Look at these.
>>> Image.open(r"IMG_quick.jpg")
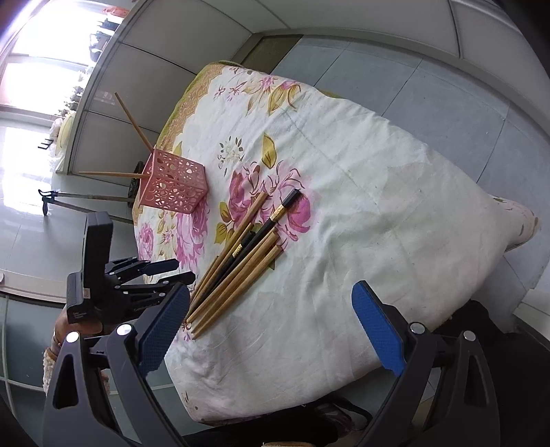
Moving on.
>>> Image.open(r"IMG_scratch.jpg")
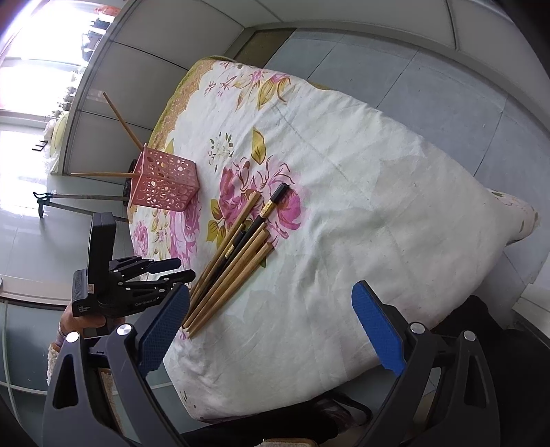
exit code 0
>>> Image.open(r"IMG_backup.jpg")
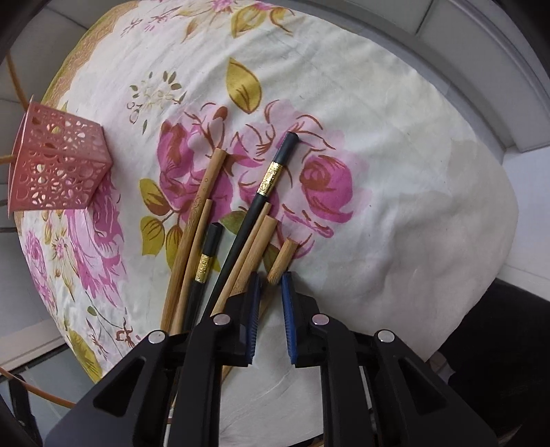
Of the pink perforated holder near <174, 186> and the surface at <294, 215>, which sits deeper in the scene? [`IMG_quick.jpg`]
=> the pink perforated holder near <174, 186>
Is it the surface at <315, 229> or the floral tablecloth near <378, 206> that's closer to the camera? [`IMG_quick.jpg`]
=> the floral tablecloth near <378, 206>
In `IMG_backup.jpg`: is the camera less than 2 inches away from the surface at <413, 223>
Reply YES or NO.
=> NO
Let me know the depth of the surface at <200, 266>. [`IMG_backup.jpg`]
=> 5.2 inches
